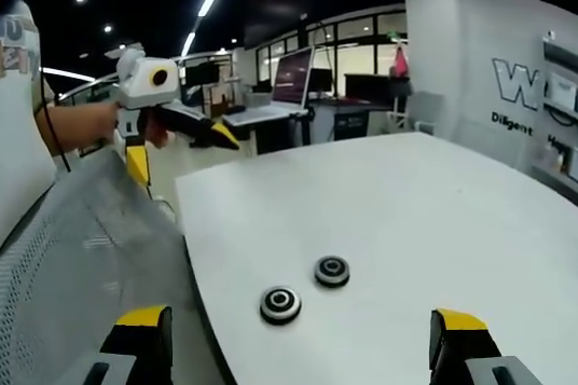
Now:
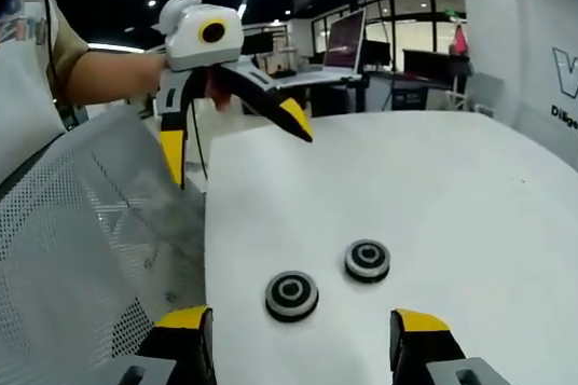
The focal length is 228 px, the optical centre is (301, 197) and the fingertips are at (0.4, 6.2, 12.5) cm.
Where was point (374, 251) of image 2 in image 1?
[336, 264]
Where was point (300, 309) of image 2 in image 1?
[288, 313]
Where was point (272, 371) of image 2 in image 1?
[277, 363]
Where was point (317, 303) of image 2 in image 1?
[301, 307]
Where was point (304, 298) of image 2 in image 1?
[291, 304]
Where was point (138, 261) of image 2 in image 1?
[135, 291]
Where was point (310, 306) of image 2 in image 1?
[295, 310]
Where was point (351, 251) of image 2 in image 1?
[318, 265]
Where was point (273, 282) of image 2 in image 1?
[265, 294]
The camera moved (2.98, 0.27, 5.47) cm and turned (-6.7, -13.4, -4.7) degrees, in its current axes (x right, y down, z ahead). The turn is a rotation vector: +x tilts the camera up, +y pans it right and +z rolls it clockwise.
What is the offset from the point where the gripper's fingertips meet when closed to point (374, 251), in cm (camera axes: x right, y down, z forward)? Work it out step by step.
Same point in image 1: (336, 264)
Lens distortion: too large to triangulate
Depth ≈ 19.7 cm
Right of the camera ≈ 6.7 cm
Down from the camera ≈ 4.9 cm
Offset = (right, down, depth) − fingertips = (6.7, 4.9, 19.7) − (0.4, 6.2, 12.5) = (6.3, -1.3, 7.2) cm
Between the fingers? no
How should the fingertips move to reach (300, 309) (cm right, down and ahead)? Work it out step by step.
Same point in image 1: (288, 313)
Lens distortion: small
Corrected for the turn = (288, 313) rotated by (6.7, 13.4, 4.7) degrees = (333, 283)
Parallax in x = 333 − 300 = 33 px
Pixels from centre = 333 − 301 = 32 px
Depth = (focal length × move right − pixels from centre × move ahead) / parallax = (228 × 2.98 − 32 × 5.47) / 33 = (679.44 − 175.04) / 33 = 504.4 / 33 = 15.3 cm
Right of the camera ≈ -0.1 cm
Down from the camera ≈ 8.2 cm
Offset = (right, down, depth) − fingertips = (-0.1, 8.2, 15.3) − (0.4, 6.2, 12.5) = (-0.5, 2.0, 2.8) cm
Between the fingers? no
